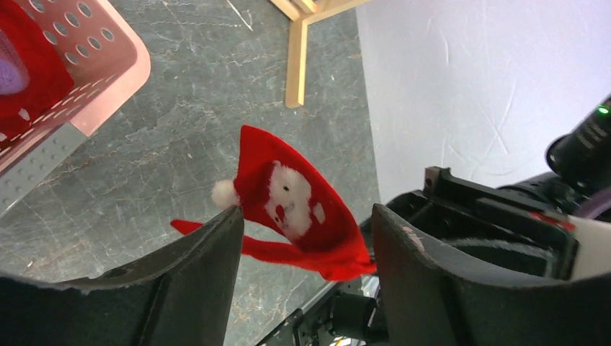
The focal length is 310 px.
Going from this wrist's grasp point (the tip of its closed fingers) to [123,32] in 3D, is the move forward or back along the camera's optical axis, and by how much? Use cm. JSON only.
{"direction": "forward", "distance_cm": 2.6}

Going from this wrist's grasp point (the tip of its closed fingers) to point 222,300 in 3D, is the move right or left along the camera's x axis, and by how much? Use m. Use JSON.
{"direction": "left", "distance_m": 0.030}

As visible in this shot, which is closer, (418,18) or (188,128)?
(188,128)

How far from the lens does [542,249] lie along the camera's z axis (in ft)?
0.508

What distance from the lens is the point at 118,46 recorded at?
0.597 feet

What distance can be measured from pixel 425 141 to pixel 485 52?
0.651 ft

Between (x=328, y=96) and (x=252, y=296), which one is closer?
(x=252, y=296)

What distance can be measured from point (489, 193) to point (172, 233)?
0.255m

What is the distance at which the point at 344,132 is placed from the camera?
57.3cm

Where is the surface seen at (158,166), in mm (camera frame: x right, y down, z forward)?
(-134, -6, 273)

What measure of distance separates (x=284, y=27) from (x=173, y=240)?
0.324 m

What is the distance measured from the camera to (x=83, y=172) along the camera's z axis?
225mm

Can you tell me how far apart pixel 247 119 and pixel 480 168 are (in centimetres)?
48.9

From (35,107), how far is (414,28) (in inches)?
25.53

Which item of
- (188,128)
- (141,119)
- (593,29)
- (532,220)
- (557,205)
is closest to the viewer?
(532,220)

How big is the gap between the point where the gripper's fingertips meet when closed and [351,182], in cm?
44.8

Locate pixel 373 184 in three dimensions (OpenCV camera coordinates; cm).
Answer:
(13.7, 2.4, 67.7)

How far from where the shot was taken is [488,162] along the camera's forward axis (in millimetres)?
612

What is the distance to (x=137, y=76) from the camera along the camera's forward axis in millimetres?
179

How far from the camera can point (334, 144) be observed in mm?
542

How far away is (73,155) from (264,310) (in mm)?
259

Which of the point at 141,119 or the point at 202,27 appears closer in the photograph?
the point at 141,119

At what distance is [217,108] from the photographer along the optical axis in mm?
332

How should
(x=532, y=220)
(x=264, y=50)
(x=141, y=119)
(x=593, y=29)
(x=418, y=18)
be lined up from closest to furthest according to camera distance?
(x=532, y=220), (x=141, y=119), (x=264, y=50), (x=593, y=29), (x=418, y=18)

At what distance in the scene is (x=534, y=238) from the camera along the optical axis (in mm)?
160

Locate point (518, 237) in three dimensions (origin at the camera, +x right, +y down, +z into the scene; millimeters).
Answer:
(111, 34, 165)

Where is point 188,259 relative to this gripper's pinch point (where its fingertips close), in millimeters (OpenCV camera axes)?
(-31, 5, -65)
